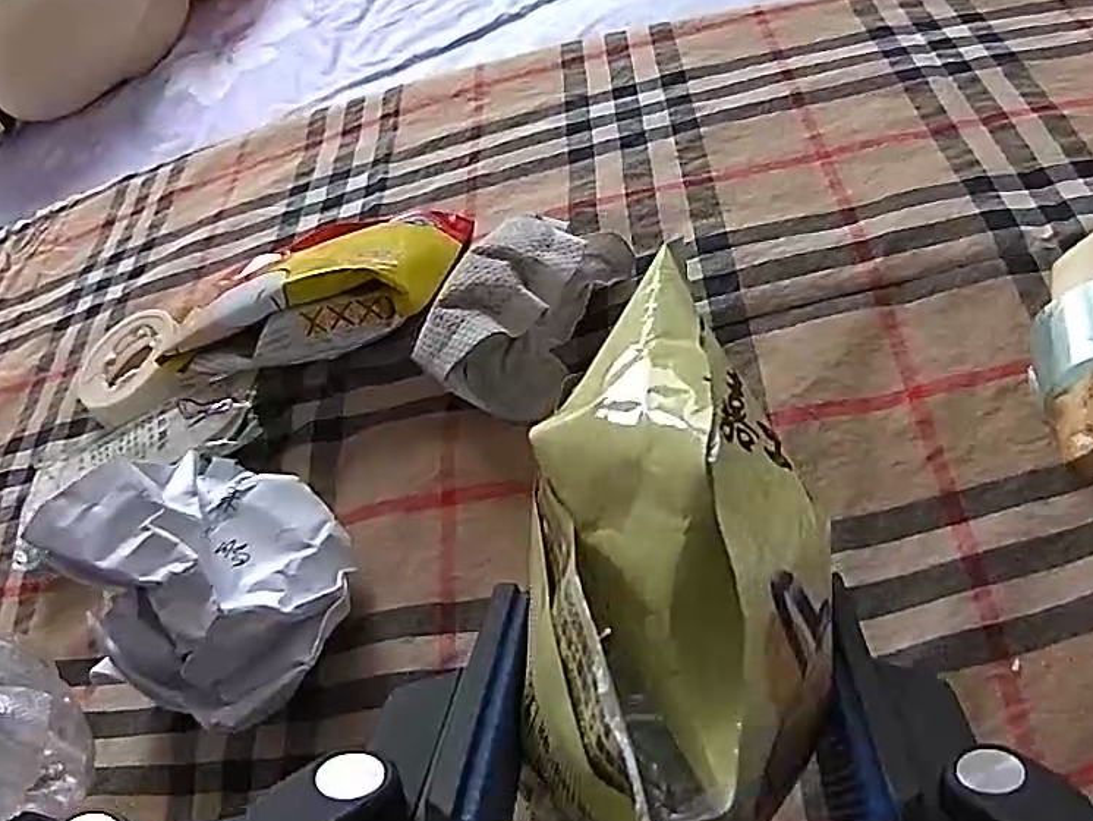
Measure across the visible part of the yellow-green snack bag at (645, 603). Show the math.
Actual size: about 3.1 cm
Opposite edges: (536, 601), (827, 607)
Apparent size = sqrt((827 - 536)^2 + (607 - 601)^2) = 291 px
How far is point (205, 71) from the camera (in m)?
0.888
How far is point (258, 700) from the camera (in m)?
0.147
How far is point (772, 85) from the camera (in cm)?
26.8
